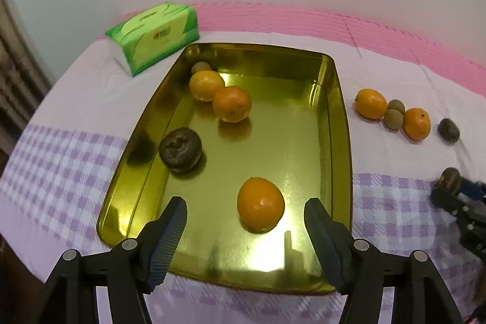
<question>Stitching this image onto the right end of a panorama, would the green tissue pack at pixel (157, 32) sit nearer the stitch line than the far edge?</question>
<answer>yes</answer>
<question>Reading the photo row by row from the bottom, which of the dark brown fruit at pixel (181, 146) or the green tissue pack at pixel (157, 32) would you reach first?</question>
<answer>the dark brown fruit</answer>
